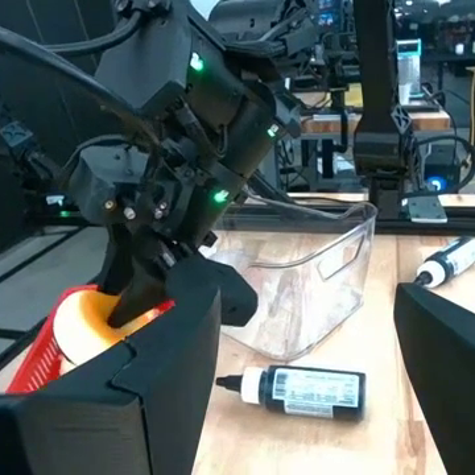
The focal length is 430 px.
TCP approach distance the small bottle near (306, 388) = 16.5 cm
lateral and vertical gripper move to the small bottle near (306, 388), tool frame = right by 1.1 cm, down by 16.6 cm
